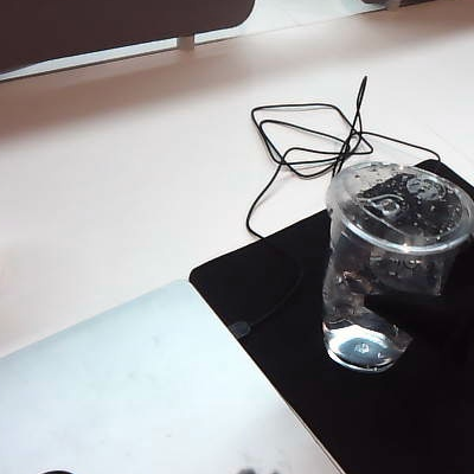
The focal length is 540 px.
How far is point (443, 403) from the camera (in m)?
0.453
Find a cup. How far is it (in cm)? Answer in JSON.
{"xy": [402, 222], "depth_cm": 33.3}
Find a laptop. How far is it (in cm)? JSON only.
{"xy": [102, 441], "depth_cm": 36.7}
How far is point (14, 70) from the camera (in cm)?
63.9
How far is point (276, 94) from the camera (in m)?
0.716
